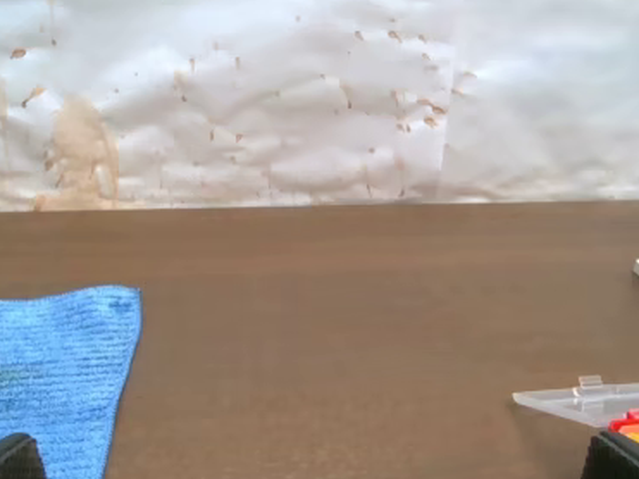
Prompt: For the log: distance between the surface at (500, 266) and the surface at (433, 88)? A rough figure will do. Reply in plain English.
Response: The distance is about 21 centimeters.

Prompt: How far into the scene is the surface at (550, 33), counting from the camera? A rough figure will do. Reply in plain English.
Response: 61 centimeters or so.

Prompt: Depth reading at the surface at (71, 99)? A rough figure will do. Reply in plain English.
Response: Roughly 54 centimeters from the viewpoint.

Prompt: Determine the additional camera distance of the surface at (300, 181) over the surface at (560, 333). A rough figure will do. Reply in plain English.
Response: By about 18 centimeters.

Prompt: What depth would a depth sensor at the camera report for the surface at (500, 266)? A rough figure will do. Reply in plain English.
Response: The camera is 53 centimeters from the surface at (500, 266).

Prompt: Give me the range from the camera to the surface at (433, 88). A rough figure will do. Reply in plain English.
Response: 61 centimeters, roughly.

